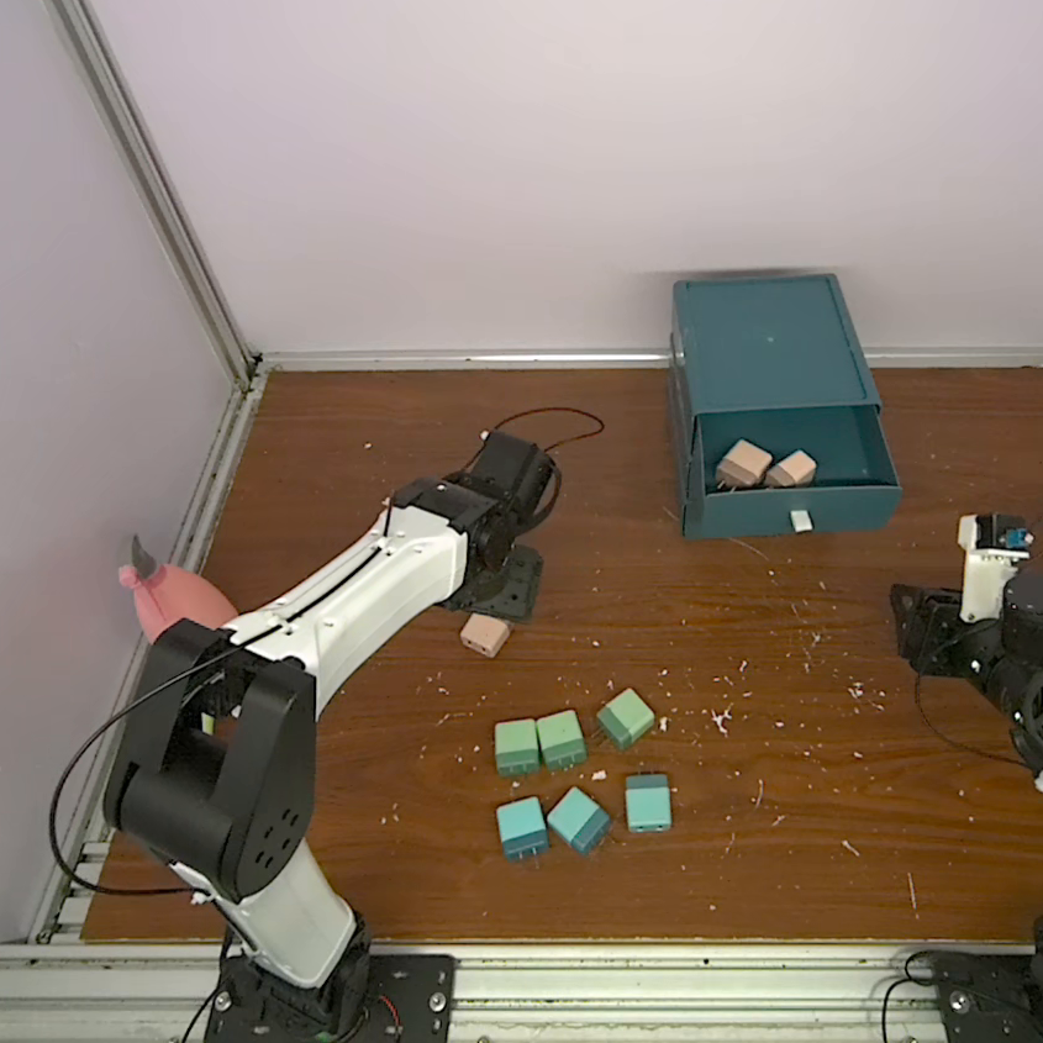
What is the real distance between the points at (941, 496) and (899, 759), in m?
0.34
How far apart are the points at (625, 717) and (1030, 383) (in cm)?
74.8
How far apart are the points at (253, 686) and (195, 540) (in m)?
0.72
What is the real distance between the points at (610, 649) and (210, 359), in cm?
70.6
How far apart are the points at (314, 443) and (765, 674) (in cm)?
63.4
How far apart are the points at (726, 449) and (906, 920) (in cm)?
45.5
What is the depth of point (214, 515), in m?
1.11
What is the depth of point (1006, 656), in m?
0.66
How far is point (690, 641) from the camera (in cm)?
96.8
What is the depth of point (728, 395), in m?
0.89
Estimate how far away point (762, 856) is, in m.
0.83
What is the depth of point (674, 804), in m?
0.85
